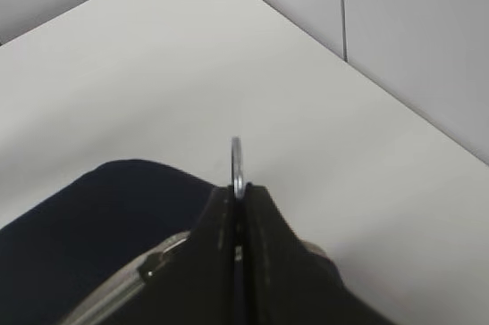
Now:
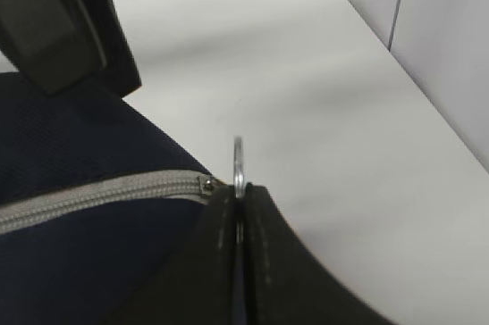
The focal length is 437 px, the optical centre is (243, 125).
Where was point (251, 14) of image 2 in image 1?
[214, 59]
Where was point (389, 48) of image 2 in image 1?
[345, 59]
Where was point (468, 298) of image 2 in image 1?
[481, 260]
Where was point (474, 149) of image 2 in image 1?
[445, 130]
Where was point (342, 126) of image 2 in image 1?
[328, 140]
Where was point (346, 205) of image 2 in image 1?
[354, 210]
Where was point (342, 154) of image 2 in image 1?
[336, 165]
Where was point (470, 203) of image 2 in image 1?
[457, 177]
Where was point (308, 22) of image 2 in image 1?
[268, 54]
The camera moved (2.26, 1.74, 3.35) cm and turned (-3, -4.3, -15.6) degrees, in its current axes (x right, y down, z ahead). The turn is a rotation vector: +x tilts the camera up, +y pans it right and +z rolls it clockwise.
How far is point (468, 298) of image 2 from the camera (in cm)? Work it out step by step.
Same point in image 1: (481, 260)
Lens distortion: small
Corrected for the turn = (481, 260) rotated by (3, 4.3, 15.6) degrees = (476, 305)
Disparity in x = 476 - 468 = 8 px, too small to triangulate
Depth by eye ≈ 28.4 cm
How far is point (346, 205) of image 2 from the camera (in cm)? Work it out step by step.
Same point in image 1: (354, 210)
Lens distortion: small
Corrected for the turn = (354, 210) rotated by (3, 4.3, 15.6) degrees = (363, 220)
Disparity in x = 363 - 346 = 17 px
Pixels from centre = 363 - 243 = 120 px
Depth = (focal length · move right - pixels from centre · move ahead) / disparity = (437 · 2.26 - 120 · 3.35) / 17 = (987.62 - 402) / 17 = 585.62 / 17 = 34.4 cm
